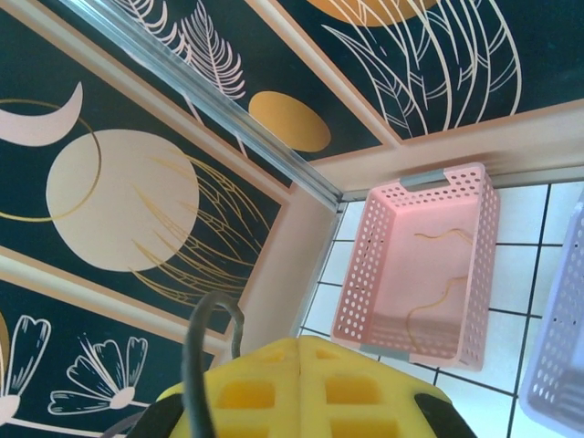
How far is the spot at (237, 289) from where the picture was taken? (Unit: inches)
29.8
Depth reading at the spot at (60, 334)? (Unit: inches)
22.2
Of the spot at (260, 84) and the spot at (318, 143), which sits deeper in the scene?
spot at (318, 143)
distance from camera to the spot at (244, 359)? (Unit: inches)
3.0
Distance of the spot at (189, 245) from the lens? (Unit: inches)
27.4
How far apart, point to point, are the spot at (260, 84) and the spot at (437, 65)? (Unit: inches)
11.9
What depth does the camera see the spot at (437, 65) at? (Unit: inches)
18.2
